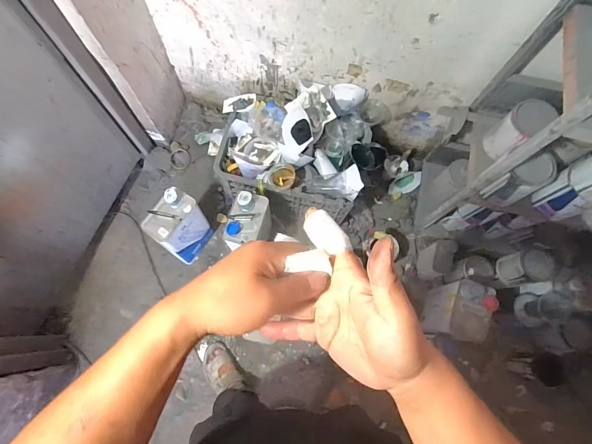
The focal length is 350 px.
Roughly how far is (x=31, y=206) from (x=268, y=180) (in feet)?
2.371

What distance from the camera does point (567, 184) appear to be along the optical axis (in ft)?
2.891

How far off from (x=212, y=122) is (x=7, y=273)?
37.38 inches

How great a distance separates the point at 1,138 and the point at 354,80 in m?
1.005

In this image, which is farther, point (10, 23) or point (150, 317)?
point (10, 23)

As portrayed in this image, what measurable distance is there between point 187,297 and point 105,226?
1.316 meters

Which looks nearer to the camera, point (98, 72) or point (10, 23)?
point (10, 23)

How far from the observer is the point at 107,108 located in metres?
1.101

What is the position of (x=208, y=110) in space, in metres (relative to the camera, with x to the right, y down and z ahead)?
(-0.397, -0.499, 1.532)

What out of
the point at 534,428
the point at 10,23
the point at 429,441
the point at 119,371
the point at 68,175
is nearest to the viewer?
the point at 119,371

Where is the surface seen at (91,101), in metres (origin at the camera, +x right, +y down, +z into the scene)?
(-0.636, -0.375, 1.029)

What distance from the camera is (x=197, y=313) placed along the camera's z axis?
256 millimetres

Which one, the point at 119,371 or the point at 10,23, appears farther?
the point at 10,23

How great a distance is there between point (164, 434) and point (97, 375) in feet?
3.641

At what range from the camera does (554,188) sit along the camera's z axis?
3.009 feet

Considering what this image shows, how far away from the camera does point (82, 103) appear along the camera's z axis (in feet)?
3.272

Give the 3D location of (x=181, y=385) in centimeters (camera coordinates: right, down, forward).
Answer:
(-40.3, 57.4, 118.5)

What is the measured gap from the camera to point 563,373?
4.055 ft

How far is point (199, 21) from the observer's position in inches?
42.22

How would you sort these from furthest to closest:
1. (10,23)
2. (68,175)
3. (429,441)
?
(68,175) → (10,23) → (429,441)

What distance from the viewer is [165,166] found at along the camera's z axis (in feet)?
4.693

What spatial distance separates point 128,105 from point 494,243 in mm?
1382

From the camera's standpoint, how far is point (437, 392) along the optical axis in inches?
10.66
